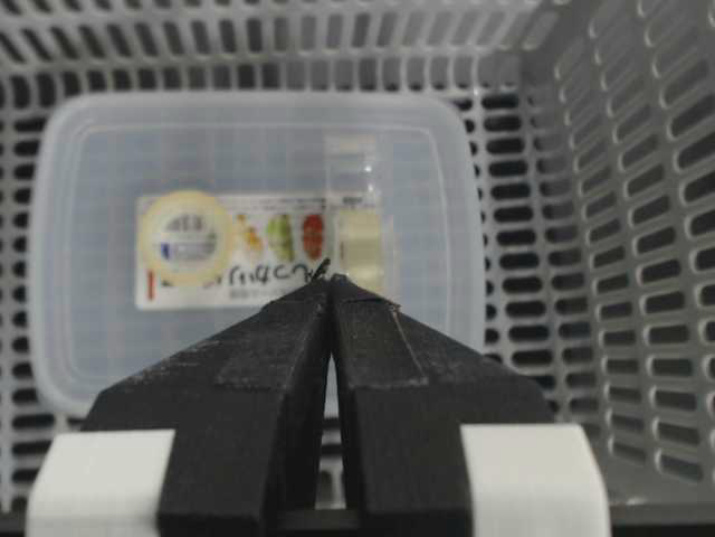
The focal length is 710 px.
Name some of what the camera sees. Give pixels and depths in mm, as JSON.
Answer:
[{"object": "box label", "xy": [263, 247], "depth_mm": 331}]

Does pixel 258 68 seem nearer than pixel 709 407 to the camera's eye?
No

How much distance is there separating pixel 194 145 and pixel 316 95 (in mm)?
64

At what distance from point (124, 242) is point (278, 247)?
0.071 meters

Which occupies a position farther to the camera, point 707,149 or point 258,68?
point 258,68

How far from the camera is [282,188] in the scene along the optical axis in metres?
0.337

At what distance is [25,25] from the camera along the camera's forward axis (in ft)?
1.163

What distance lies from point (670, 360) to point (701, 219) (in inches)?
2.84

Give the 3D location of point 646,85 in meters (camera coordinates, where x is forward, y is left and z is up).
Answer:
(0.344, -0.146, 0.087)

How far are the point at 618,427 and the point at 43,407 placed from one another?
0.310 metres

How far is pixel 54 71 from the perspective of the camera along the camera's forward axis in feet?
1.280

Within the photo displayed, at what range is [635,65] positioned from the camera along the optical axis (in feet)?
1.152

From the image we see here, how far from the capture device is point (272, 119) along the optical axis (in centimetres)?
34.4

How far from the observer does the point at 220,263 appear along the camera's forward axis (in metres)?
0.323

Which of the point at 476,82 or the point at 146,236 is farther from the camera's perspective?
the point at 476,82

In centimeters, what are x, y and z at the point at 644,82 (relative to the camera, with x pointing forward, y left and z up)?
(34.8, -14.7, 8.9)

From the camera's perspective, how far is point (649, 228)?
34.8 centimetres

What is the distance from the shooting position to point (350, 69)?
1.322ft
